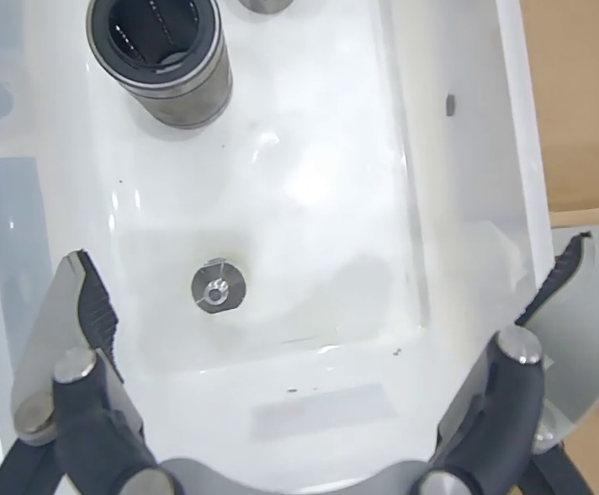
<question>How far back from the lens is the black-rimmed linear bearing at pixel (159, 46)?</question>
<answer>18.9cm</answer>
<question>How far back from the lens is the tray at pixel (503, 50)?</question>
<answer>13.9cm</answer>
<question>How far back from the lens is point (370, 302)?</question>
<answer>24.0cm</answer>
